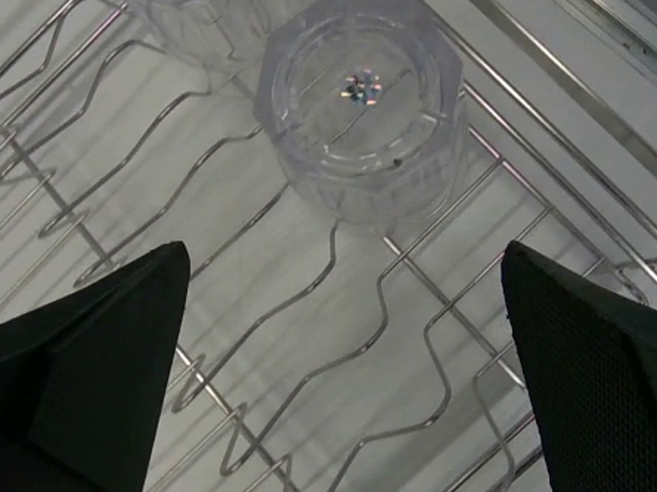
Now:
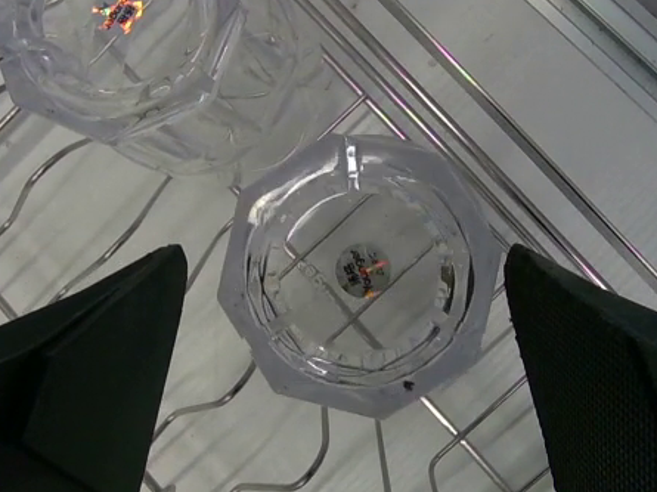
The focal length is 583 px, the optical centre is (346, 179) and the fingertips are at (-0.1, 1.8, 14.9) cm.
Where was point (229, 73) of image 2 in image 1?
out of view
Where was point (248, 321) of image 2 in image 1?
[276, 126]
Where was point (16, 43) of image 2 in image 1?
out of view
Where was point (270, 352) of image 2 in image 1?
[290, 151]
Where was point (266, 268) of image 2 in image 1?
[288, 87]
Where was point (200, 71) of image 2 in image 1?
out of view
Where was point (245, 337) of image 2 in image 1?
[273, 140]
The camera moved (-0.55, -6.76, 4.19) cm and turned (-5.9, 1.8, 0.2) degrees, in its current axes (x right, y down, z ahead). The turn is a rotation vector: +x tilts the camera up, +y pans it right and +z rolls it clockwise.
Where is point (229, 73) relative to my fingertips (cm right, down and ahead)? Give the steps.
Same point in image 1: out of view, so can't triangulate
Depth ≈ 14.9 cm
Right of the camera = (x - centre x) × depth / focal length = (229 - 346) × 14.9 / 583 = -3.0 cm
Down from the camera = (y - centre y) × depth / focal length = (73 - 179) × 14.9 / 583 = -2.7 cm
Offset = (right, down, depth) - fingertips = (-3.0, -2.7, 14.9) - (-0.1, 1.8, 14.9) = (-2.9, -4.5, 0.0) cm
Between the fingers? no
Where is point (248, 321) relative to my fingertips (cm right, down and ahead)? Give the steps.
Same point in image 1: (276, 126)
Lens distortion: small
Corrected for the turn = (276, 126) rotated by (5.9, -1.8, -0.2) degrees = (256, 65)
Parallax in y = 65 - 321 = -256 px
Pixels from centre = 65 - 179 = -114 px
Depth = (focal length × move down - pixels from centre × move ahead) / parallax = (583 × (-6.76) - (-114) × 4.19) / (-256) = (-3941.08 - (-477.66)) / (-256) = -3463.42 / (-256) = 13.5 cm
Right of the camera = (x - centre x) × depth / focal length = (248 - 346) × 13.5 / 583 = -2.3 cm
Down from the camera = (y - centre y) × depth / focal length = (321 - 179) × 13.5 / 583 = 3.3 cm
Offset = (right, down, depth) - fingertips = (-2.3, 3.3, 13.5) - (-0.1, 1.8, 14.9) = (-2.2, 1.5, -1.4) cm
Between the fingers? maybe
